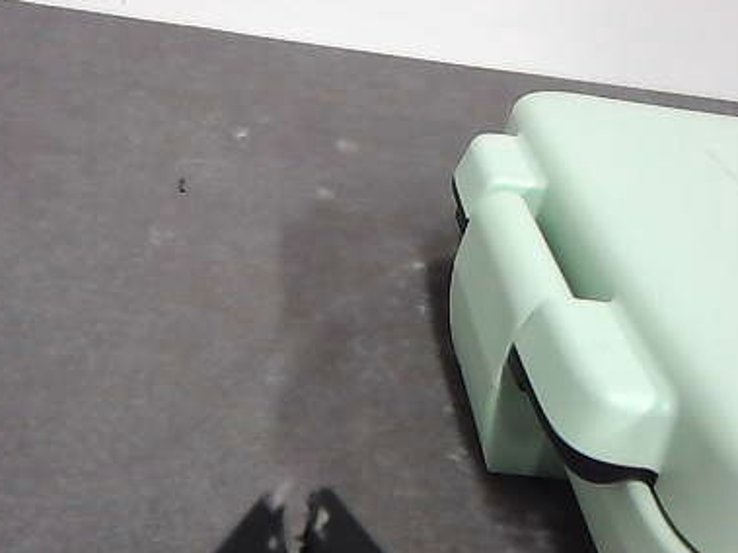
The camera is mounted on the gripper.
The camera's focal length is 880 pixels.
Q1. Camera-to-spot at (x=686, y=98) range in inches? Answer in a sentence.
A1. In camera coordinates, the spot at (x=686, y=98) has a depth of 30 inches.

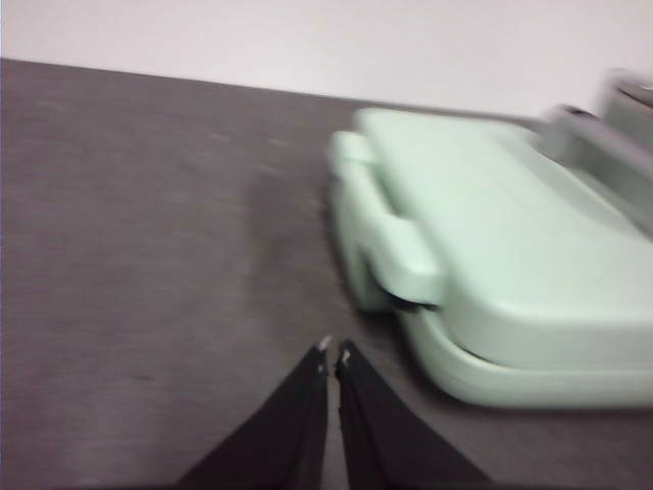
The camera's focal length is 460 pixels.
Q2. Camera-to-spot at (x=221, y=128) range in inches? Answer in a sentence.
A2. In camera coordinates, the spot at (x=221, y=128) has a depth of 21 inches.

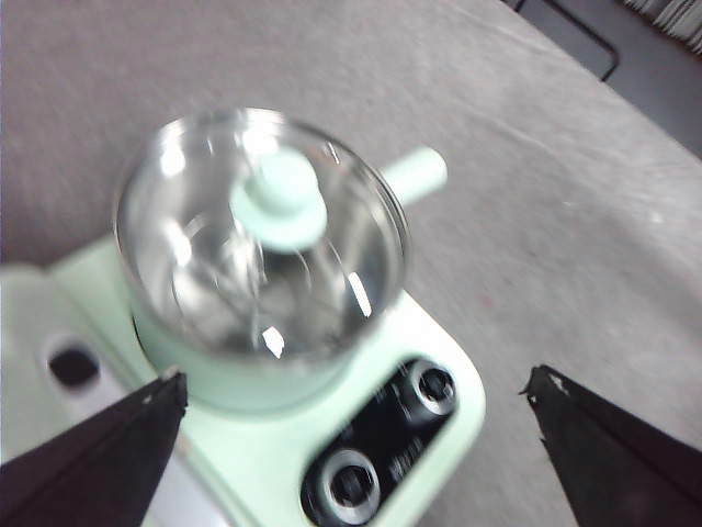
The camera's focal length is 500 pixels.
Q3. Camera-to-spot at (x=14, y=418) range in inches? Answer in a sentence.
A3. In camera coordinates, the spot at (x=14, y=418) has a depth of 9 inches.

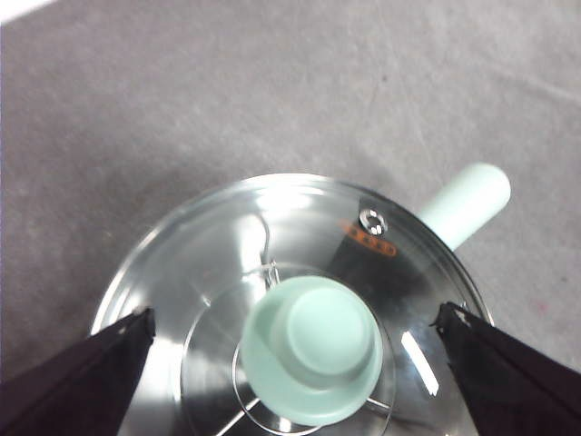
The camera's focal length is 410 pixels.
Q4. Camera-to-spot at (x=280, y=235) range in inches? Answer in a sentence.
A4. In camera coordinates, the spot at (x=280, y=235) has a depth of 8 inches.

